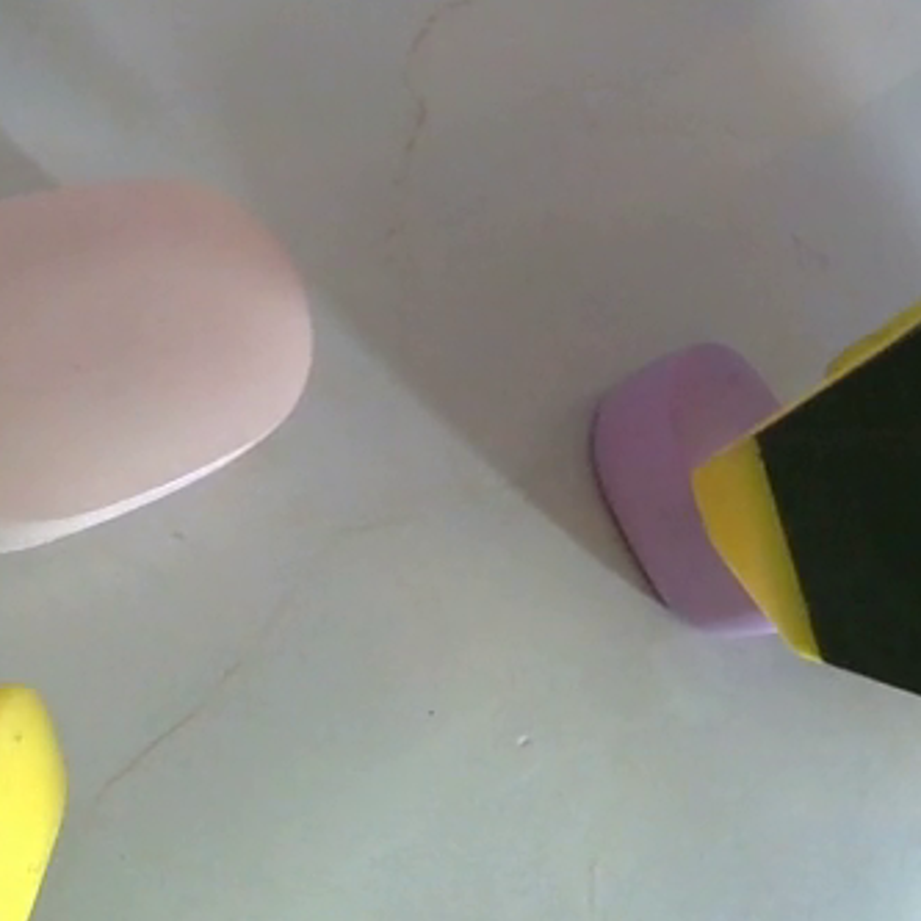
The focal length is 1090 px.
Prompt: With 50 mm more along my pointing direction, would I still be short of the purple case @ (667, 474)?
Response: Yes.

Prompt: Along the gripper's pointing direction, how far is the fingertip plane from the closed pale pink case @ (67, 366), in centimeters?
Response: About 4.3 cm.

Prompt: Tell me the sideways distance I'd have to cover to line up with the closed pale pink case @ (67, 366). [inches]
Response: Left by 2.4 in.

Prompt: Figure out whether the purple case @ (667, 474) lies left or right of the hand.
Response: Right.

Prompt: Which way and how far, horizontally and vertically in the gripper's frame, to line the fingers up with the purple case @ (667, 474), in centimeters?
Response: Right by 1.4 cm, down by 4.2 cm.

